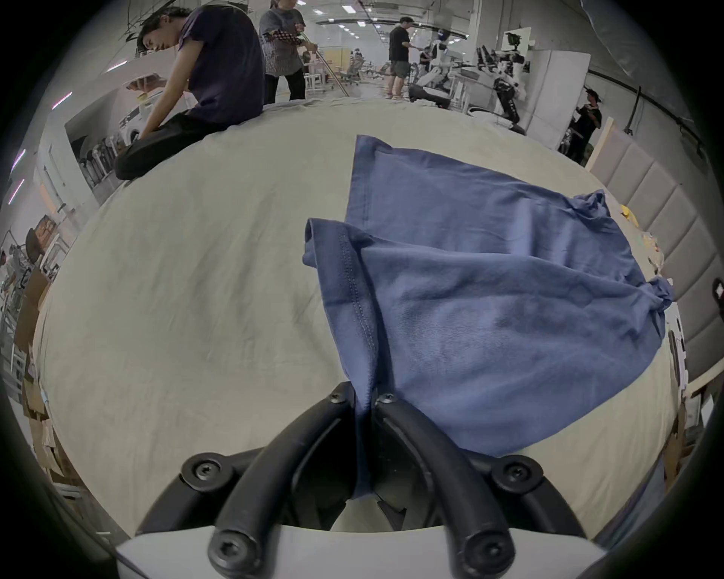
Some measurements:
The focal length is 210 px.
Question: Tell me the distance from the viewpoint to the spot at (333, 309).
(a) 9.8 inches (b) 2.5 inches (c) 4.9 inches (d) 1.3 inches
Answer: c

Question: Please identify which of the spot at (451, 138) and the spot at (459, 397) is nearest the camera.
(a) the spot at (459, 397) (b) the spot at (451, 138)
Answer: a

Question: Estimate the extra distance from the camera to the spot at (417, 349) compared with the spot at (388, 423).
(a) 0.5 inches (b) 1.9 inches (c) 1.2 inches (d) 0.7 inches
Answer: b

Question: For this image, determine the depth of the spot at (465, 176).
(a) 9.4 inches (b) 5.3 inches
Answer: a

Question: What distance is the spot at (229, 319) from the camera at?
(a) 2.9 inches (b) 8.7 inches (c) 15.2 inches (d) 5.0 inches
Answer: d

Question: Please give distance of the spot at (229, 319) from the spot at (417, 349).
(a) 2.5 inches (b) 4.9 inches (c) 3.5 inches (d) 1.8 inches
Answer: b

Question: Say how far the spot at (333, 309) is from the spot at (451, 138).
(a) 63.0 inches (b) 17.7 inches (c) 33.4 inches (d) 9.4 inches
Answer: b

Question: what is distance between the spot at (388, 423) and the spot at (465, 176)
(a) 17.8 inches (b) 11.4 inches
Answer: b

